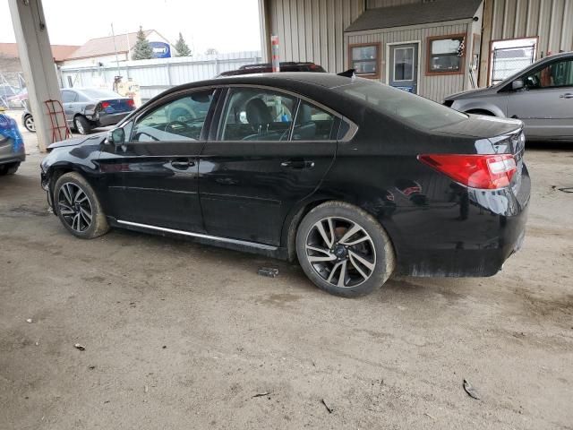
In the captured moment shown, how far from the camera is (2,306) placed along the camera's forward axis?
3.53 m

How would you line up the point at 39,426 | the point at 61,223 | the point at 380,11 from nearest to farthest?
the point at 39,426
the point at 61,223
the point at 380,11

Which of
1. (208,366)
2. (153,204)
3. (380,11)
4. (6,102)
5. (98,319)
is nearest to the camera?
(208,366)

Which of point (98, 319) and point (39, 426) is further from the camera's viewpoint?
point (98, 319)

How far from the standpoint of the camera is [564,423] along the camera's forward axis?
2158 millimetres

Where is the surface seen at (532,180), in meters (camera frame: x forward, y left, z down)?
(6.50, -3.38, -0.47)

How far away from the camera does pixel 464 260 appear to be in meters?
2.95

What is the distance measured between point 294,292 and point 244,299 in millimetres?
373

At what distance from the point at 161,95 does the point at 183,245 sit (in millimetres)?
1437

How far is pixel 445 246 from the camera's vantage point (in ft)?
9.68

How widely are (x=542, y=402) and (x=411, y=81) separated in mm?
11257

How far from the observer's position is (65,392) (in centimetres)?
253

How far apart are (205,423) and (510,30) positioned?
13122 millimetres

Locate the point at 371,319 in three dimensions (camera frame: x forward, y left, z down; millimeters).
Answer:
(3121, -559, 690)

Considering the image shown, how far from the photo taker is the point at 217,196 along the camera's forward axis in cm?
370

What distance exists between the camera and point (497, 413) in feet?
7.34

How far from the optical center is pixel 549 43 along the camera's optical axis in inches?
468

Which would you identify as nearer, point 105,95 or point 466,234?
point 466,234

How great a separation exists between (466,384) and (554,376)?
0.47 m

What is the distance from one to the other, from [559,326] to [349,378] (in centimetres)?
142

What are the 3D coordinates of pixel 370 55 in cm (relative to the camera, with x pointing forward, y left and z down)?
(1278, -227, -433)

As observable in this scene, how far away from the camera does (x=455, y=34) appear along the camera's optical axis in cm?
1145

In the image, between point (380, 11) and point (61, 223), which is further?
point (380, 11)
